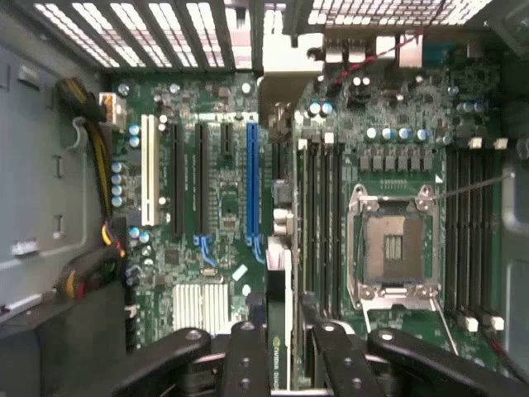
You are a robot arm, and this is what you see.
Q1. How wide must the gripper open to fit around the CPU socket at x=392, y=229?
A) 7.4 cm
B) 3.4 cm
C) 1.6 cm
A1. A

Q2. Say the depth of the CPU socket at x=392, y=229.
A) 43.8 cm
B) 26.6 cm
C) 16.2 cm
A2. B

